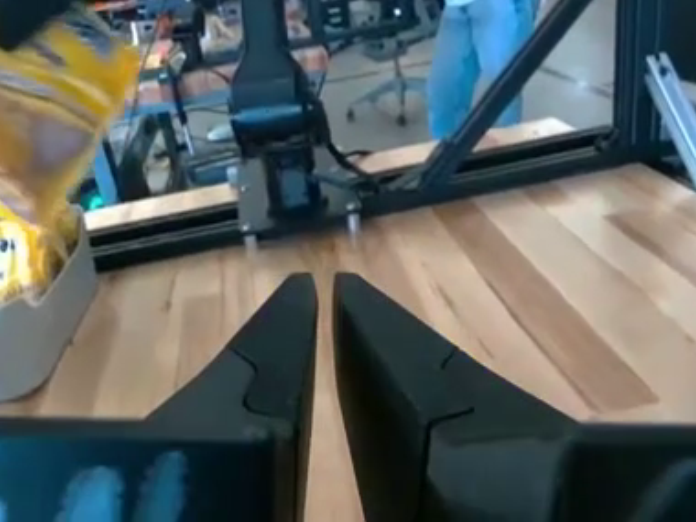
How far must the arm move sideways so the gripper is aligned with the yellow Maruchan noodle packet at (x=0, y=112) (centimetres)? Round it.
Approximately 14cm to the left.

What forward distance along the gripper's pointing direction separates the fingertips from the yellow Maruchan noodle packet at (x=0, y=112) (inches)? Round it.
Roughly 7in ahead of the tips.

